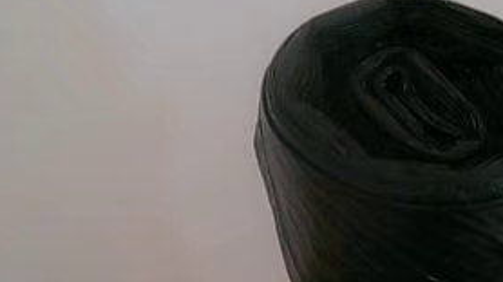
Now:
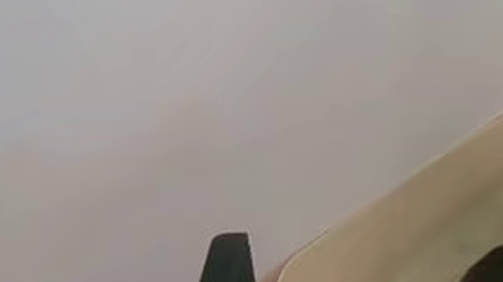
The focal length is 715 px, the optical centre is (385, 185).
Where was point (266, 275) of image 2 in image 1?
hidden
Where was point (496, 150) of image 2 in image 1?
out of view
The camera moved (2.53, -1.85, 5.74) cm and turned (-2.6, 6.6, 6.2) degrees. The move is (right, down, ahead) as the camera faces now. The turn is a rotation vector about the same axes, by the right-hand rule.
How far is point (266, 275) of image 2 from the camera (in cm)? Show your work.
In image 1: hidden, so can't triangulate
Depth ≈ 38.2 cm
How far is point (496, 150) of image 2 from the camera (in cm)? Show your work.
In image 1: out of view, so can't triangulate
Depth ≈ 56.0 cm
